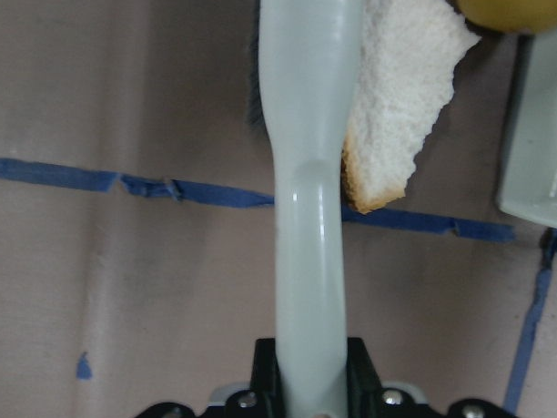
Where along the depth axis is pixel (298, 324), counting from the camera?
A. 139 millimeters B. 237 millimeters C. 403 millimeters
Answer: A
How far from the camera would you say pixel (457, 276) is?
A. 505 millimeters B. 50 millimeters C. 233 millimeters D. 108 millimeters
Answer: C
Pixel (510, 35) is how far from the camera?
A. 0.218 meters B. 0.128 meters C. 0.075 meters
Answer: A
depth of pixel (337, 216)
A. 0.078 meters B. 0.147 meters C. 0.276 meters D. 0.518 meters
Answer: B
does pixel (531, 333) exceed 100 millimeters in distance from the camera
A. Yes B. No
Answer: A
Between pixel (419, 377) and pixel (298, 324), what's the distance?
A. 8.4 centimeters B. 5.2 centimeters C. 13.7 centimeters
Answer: C
